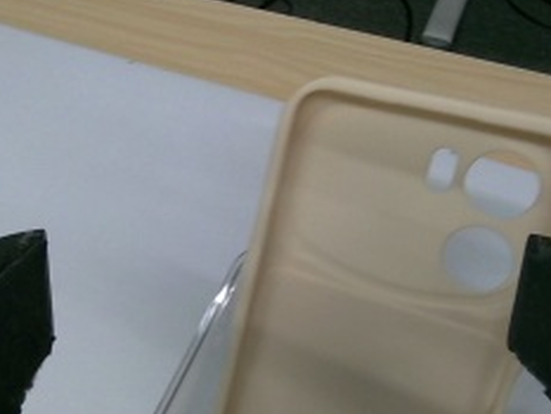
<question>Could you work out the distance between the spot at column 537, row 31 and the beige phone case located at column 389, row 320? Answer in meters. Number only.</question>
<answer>1.202</answer>
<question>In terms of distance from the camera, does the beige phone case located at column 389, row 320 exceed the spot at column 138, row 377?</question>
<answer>No.</answer>
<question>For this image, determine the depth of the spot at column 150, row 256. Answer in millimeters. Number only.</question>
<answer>246</answer>
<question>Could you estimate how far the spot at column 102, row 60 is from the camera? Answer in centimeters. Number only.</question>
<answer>31.6</answer>
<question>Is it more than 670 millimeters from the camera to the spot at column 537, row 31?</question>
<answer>Yes.</answer>
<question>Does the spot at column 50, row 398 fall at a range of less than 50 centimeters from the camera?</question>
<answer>Yes.</answer>
